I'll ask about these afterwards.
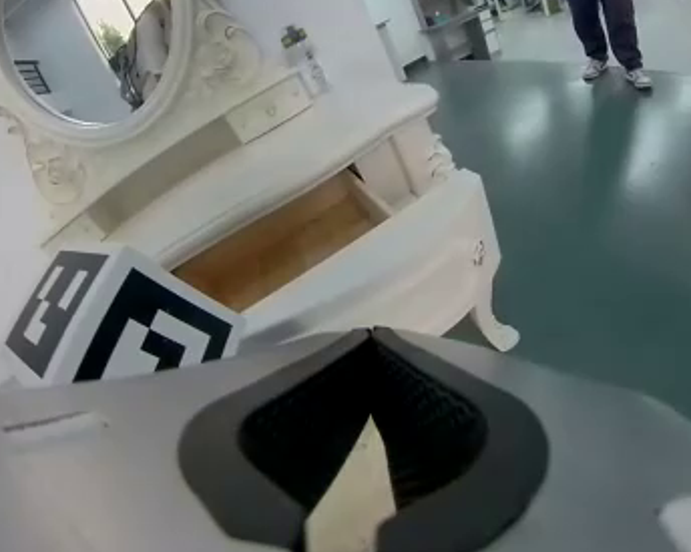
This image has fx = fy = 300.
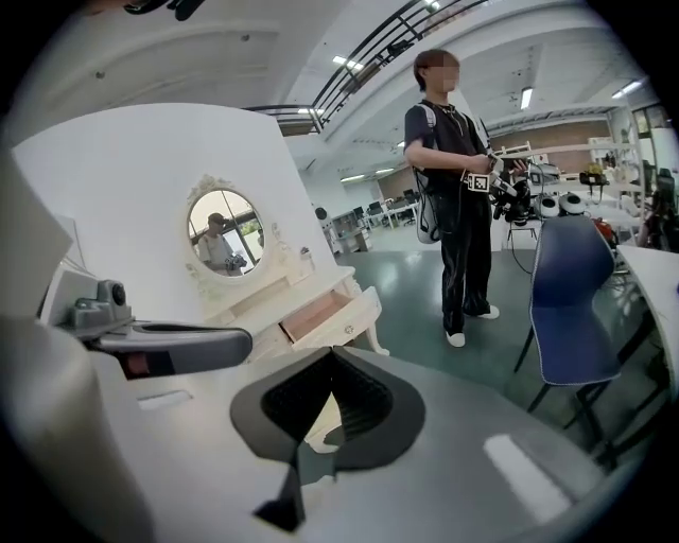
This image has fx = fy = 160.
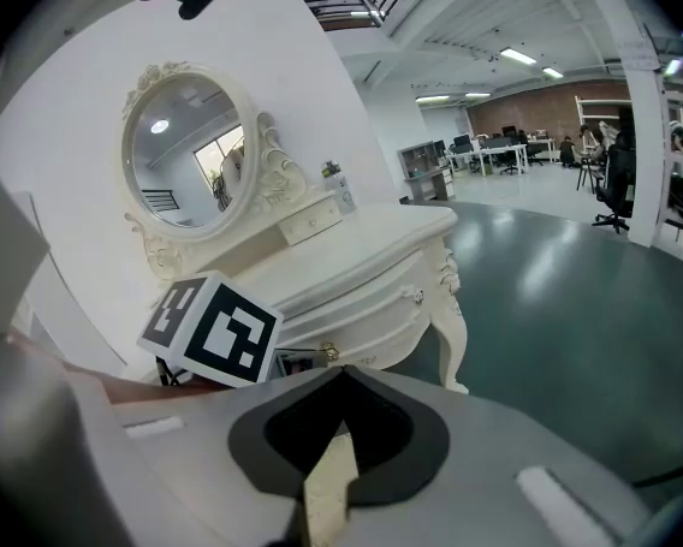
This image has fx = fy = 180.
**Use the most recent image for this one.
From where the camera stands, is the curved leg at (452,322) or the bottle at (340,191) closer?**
curved leg

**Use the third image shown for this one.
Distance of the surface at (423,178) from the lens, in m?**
3.21

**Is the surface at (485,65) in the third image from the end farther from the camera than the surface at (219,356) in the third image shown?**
yes

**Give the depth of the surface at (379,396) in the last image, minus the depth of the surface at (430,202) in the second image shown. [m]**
-0.74

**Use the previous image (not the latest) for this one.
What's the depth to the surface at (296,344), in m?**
0.49

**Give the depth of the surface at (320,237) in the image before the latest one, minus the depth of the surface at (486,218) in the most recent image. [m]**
-0.57

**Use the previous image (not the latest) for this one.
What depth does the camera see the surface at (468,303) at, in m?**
1.00

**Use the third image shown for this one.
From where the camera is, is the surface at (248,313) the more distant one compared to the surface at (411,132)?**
no

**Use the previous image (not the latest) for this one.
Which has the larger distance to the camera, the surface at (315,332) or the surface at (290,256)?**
surface at (290,256)

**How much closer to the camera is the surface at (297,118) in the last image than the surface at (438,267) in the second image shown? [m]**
1.53

